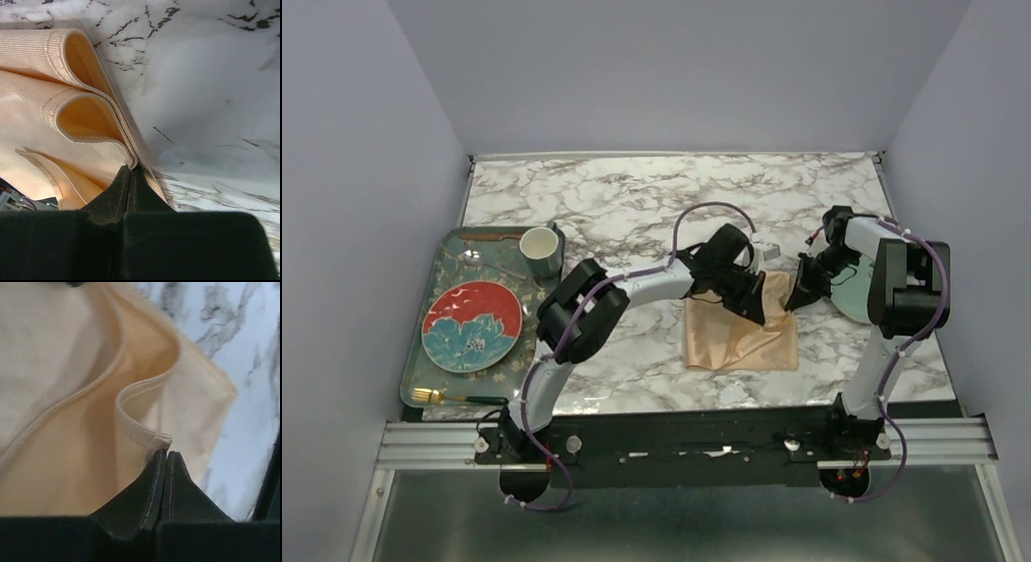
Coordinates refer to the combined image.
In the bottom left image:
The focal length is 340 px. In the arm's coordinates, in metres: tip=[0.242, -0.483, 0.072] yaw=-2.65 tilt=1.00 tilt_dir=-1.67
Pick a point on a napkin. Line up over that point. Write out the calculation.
Napkin: pixel (33, 377)
Spot straight below the gripper: (125, 447)
Error right in the image ≈ -0.038 m
Error up in the image ≈ 0.036 m
Image right, in the arm's axes = (cos(yaw), sin(yaw)) = (cos(-2.65), sin(-2.65)) = (-0.882, -0.472)
Image up, in the arm's axes = (-sin(yaw), cos(yaw)) = (0.472, -0.882)
Move = error right · image right + error up · image up = -0.038 · (-0.882, -0.472) + 0.036 · (0.472, -0.882) = (0.051, -0.014) m
New position = tip + move = (0.242, -0.483) + (0.051, -0.014) = (0.293, -0.497) m
Length of the move = √(0.051² + (-0.014)²) = 0.053 m
Lined up before moving (within 0.02 m)? 0.053 ≥ 0.02, so no
